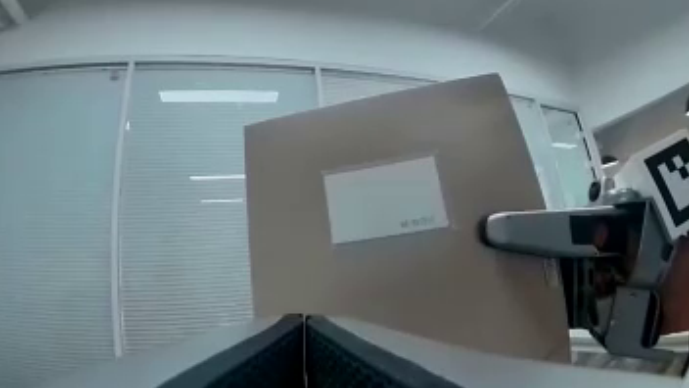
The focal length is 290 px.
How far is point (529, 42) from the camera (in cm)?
273.2
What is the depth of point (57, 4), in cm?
149.6
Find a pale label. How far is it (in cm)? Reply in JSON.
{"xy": [386, 198], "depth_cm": 21.8}
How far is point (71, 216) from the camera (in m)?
1.26
